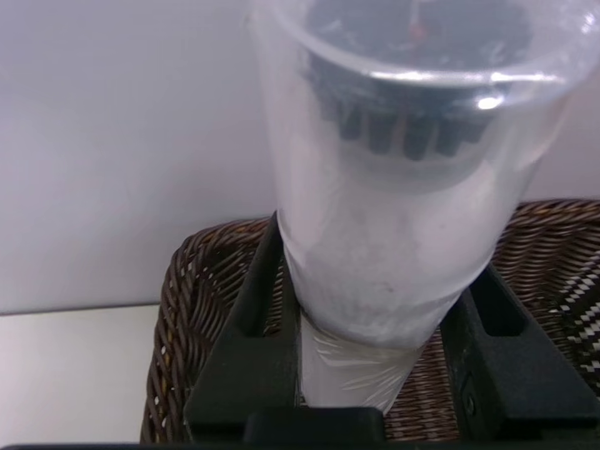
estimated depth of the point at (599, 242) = 24.5 cm
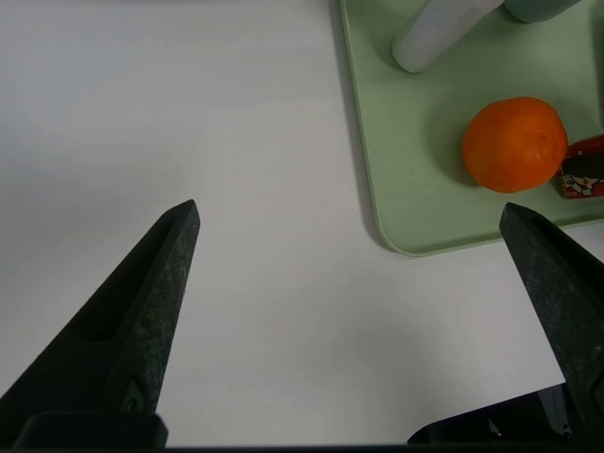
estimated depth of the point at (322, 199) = 32.6 cm
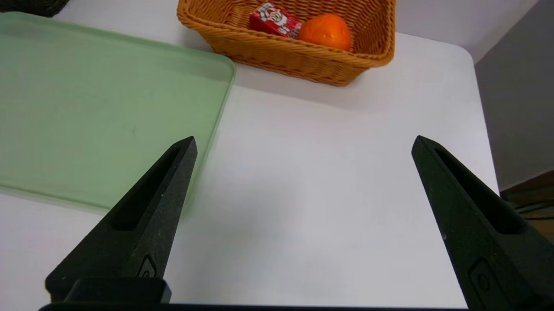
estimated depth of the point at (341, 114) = 42.6 cm
